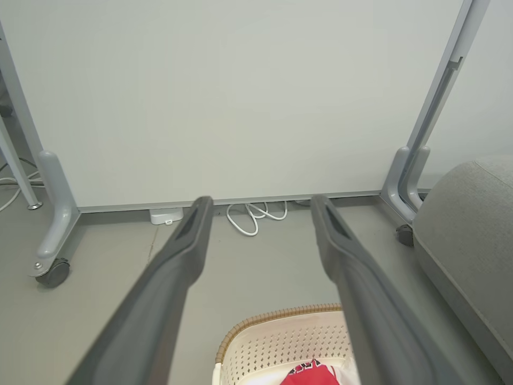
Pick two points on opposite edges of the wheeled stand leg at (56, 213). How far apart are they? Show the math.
Real size: about 27.7 cm
Edge pixels: (50, 287), (61, 165)
Size in pixels = sqrt((61 - 50)^2 + (287 - 165)^2) = 122 px
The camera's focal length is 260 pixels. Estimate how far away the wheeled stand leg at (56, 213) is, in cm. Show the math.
Distance = focal length * real size / size in pixels = 260 * 27.7 / 122 = 59.0 cm
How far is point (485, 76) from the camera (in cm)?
70.6
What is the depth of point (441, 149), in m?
0.837
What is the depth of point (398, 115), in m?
0.724
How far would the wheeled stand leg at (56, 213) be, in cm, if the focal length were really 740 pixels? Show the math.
Distance = focal length * real size / size in pixels = 740 * 27.7 / 122 = 168.0 cm
